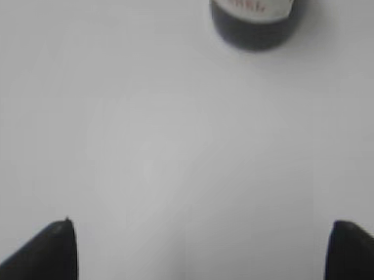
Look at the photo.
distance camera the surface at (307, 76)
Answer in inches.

11.0 inches

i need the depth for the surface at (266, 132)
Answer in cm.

27.2 centimetres

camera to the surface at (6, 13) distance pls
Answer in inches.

11.8 inches

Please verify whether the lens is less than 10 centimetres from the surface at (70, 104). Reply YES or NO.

NO

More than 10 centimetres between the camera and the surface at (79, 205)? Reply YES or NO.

YES

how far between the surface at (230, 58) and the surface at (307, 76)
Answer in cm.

4.6 centimetres

